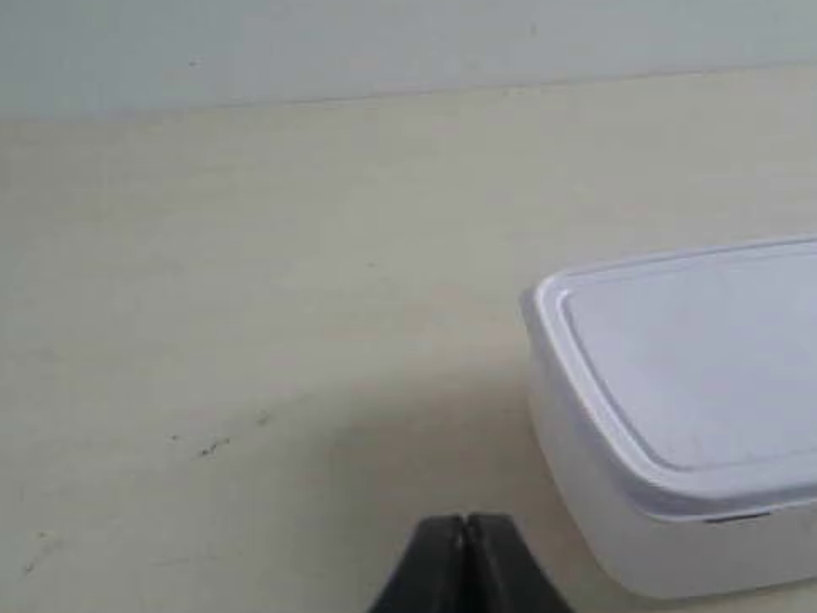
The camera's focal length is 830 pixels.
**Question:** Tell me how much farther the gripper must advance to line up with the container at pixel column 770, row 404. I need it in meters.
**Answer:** 0.164 m

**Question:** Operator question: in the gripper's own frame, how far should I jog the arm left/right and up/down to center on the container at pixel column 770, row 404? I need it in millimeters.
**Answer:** right by 107 mm / down by 45 mm

